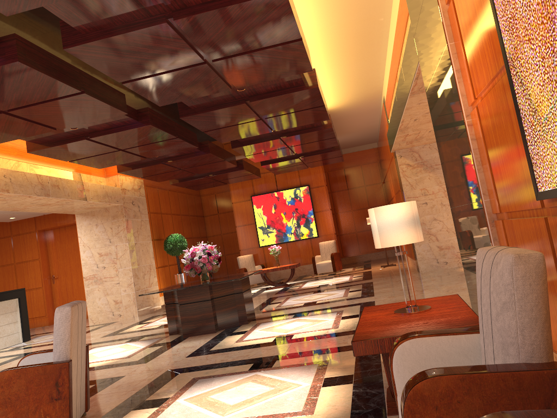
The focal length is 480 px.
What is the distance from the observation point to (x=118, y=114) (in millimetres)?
6706

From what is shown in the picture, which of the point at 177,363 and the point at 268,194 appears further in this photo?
the point at 268,194

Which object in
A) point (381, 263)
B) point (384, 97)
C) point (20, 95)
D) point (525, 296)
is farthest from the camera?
point (381, 263)

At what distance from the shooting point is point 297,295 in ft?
33.8

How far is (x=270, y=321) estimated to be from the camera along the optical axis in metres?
7.40

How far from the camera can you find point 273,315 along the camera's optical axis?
7.95 meters

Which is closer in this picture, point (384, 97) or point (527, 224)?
point (527, 224)

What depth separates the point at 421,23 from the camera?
445 cm

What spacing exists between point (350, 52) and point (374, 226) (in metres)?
5.72

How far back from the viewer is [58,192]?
9.40 m

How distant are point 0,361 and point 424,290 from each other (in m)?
7.14

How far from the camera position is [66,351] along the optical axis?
139 inches

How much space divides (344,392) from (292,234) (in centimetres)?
1220

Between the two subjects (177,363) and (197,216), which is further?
(197,216)

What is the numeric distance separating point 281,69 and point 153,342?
447 centimetres

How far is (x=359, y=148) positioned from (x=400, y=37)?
11.4 metres

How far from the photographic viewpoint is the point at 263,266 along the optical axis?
1515 cm

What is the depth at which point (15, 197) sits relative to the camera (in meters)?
8.54

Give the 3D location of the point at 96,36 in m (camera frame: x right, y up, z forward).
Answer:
(-1.70, 1.43, 4.50)

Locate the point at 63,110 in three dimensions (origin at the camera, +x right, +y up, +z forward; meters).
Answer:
(-2.76, 1.01, 6.18)

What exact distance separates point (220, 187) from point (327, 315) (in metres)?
12.1

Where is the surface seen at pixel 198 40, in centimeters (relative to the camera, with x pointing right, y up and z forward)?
(-81, 150, 485)

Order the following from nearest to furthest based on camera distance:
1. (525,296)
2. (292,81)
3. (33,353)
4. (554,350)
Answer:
(525,296), (554,350), (33,353), (292,81)
